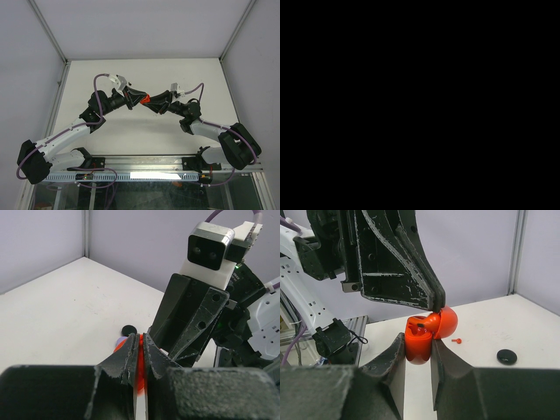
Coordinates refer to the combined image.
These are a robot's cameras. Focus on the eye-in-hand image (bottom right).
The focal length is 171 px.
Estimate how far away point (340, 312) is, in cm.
76.9
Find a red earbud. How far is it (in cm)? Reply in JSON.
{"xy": [429, 324], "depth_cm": 12.2}
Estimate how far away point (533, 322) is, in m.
0.584
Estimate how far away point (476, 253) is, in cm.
74.7
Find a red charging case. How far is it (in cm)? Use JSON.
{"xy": [418, 348], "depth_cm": 11.9}
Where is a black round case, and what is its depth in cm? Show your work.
Location: (506, 356)
Opposite edges: (496, 357), (516, 357)
Size in the image = 516 - 496 = 20 px
Actual size: about 4.9 cm
Distance = focal length * actual size / size in the image = 171 * 4.9 / 20 = 41.9 cm
